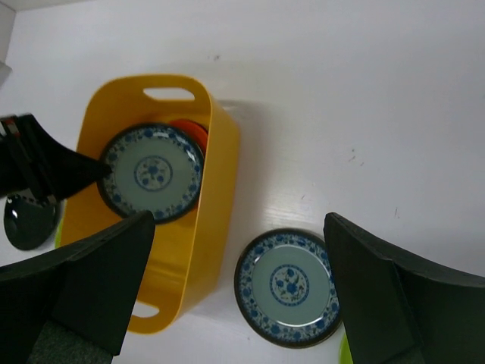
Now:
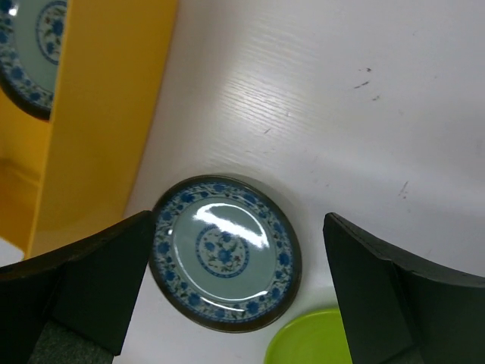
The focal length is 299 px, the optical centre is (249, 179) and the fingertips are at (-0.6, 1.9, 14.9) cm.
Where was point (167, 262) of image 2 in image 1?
[250, 302]
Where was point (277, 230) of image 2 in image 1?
[324, 258]
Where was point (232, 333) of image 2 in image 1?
[308, 347]
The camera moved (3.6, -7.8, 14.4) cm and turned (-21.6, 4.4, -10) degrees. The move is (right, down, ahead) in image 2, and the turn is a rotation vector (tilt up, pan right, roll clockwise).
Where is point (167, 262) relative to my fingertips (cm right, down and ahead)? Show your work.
Same point in image 1: (250, 302)
Lens distortion: small
With the camera's turn undone = (250, 302) rotated by (21.6, -4.4, 10) degrees = (217, 180)
Disparity in y = 180 - 262 = -82 px
Pixels from centre = 180 - 179 = 1 px
Depth = (focal length * move down - pixels from centre * move ahead) / disparity = (299 * (-7.8) - 1 * 14.4) / (-82) = (-2332.2 - 14.4) / (-82) = -2346.6 / (-82) = 28.6 cm
Right of the camera = (x - centre x) * depth / focal length = (167 - 249) * 28.6 / 299 = -7.8 cm
Down from the camera = (y - centre y) * depth / focal length = (262 - 179) * 28.6 / 299 = 7.9 cm
Offset = (right, down, depth) - fingertips = (-7.8, 7.9, 28.6) - (-0.6, 1.9, 14.9) = (-7.2, 6.0, 13.7) cm
Would closing now pinch that exact spot? no
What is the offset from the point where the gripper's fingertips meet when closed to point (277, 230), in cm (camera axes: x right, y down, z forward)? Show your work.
Same point in image 1: (324, 258)
Lens distortion: small
With the camera's turn undone = (324, 258) rotated by (21.6, -4.4, 10) degrees = (293, 153)
Disparity in y = 153 - 230 = -77 px
Pixels from centre = 153 - 179 = -26 px
Depth = (focal length * move down - pixels from centre * move ahead) / disparity = (299 * (-7.8) - (-26) * 14.4) / (-77) = (-2332.2 - (-374.4)) / (-77) = -1957.8 / (-77) = 25.4 cm
Right of the camera = (x - centre x) * depth / focal length = (277 - 249) * 25.4 / 299 = 2.4 cm
Down from the camera = (y - centre y) * depth / focal length = (230 - 179) * 25.4 / 299 = 4.3 cm
Offset = (right, down, depth) - fingertips = (2.4, 4.3, 25.4) - (-0.6, 1.9, 14.9) = (3.0, 2.4, 10.5) cm
Would closing now pinch that exact spot? no
